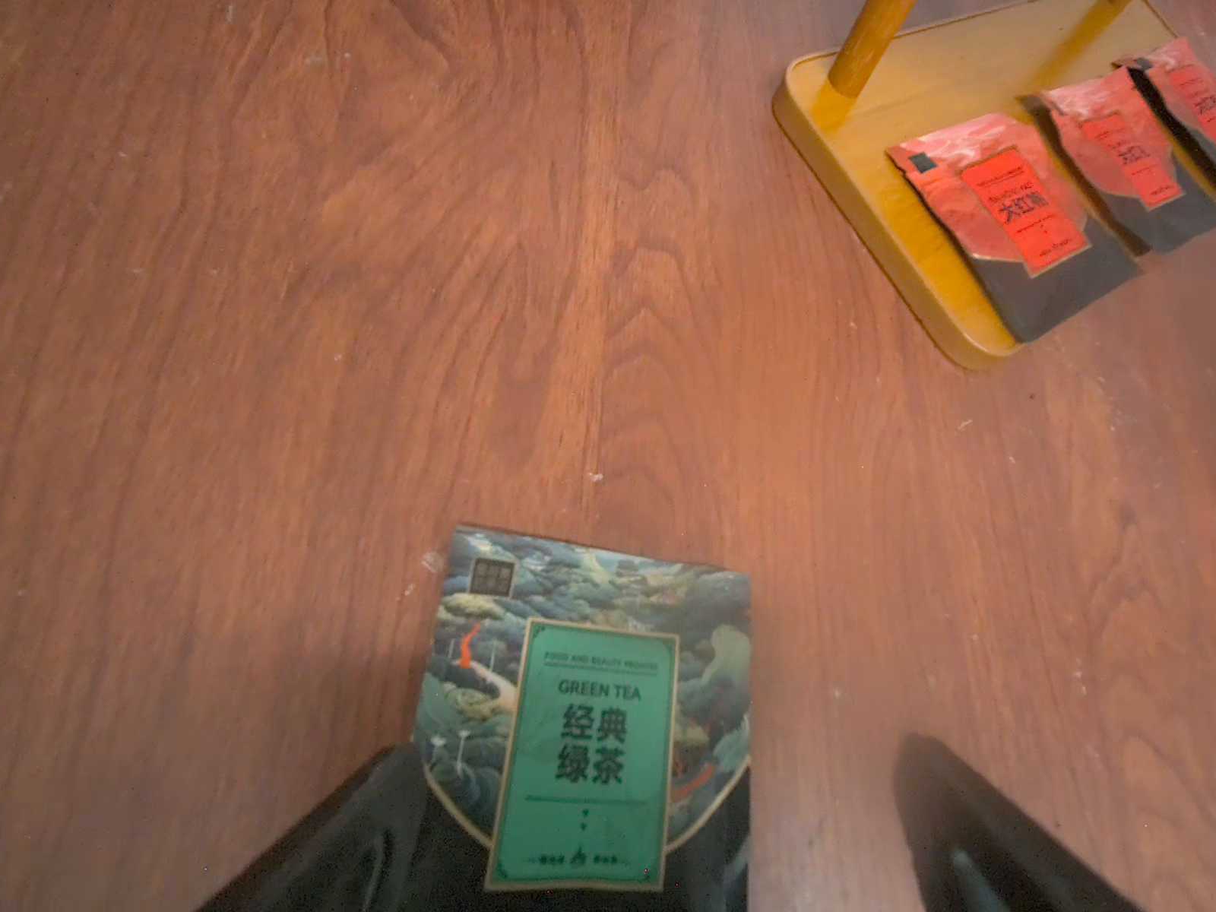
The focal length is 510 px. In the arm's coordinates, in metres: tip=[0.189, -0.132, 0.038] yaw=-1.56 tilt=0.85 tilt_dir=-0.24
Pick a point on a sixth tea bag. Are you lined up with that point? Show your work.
Sixth tea bag: at (584, 710)
Going straight down, the gripper lands at: (631, 737)
Offset right in the picture ≈ -0.011 m
Offset up in the picture ≈ 0.006 m
Picture right, in the arm's axes = (cos(yaw), sin(yaw)) = (cos(-1.56), sin(-1.56)) = (0.011, -1.000)
Picture up, in the arm's axes = (-sin(yaw), cos(yaw)) = (1.000, 0.011)
Move = offset right × picture right + offset up × picture up = -0.011 × (0.011, -1.000) + 0.006 × (1.000, 0.011) = (0.006, 0.011) m
Target = tip + move = (0.189, -0.132) + (0.006, 0.011) = (0.195, -0.121) m
Length of the move = √(0.006² + 0.011²) = 0.013 m
Lined up (within 0.02 m)? 0.013 < 0.02, so yes
